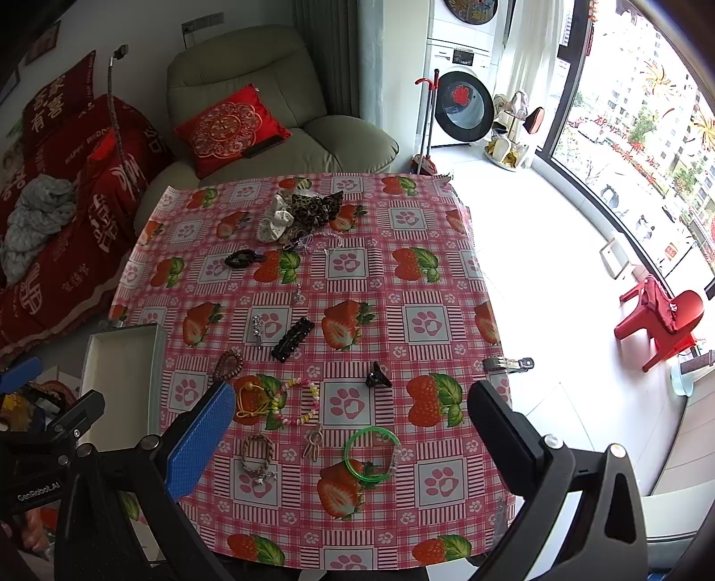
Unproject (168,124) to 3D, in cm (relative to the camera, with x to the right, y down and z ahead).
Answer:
(-111.6, -110.7, 113.4)

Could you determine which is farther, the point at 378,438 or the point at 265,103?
the point at 265,103

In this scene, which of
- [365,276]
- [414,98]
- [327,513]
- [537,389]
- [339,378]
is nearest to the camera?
[327,513]

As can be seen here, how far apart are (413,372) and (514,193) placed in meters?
1.830

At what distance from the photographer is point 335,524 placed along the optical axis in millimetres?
276

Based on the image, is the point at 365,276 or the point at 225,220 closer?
the point at 365,276

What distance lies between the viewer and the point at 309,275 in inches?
18.85

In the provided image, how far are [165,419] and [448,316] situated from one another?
1.634 feet

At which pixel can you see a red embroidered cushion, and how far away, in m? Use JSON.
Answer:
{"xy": [230, 127], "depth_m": 0.876}

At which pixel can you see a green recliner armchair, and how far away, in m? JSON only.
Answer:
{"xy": [276, 111], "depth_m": 1.008}

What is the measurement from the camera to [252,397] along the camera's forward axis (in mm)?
368

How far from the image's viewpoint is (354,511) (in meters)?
0.285

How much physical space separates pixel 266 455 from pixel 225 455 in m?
0.063

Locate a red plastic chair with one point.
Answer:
(635, 323)

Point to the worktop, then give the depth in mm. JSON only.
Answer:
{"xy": [447, 285], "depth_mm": 465}

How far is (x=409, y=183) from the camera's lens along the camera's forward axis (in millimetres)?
619

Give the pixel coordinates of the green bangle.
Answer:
(371, 452)

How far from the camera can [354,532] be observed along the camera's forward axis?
0.270 m

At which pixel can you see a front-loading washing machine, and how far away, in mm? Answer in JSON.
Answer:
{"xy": [463, 105], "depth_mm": 1272}

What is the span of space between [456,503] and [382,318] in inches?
12.03

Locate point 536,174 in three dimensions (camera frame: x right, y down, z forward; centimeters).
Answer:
(158.7, -111.4, 174.9)

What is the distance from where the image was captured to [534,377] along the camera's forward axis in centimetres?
96.2

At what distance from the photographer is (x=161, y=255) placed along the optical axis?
521mm
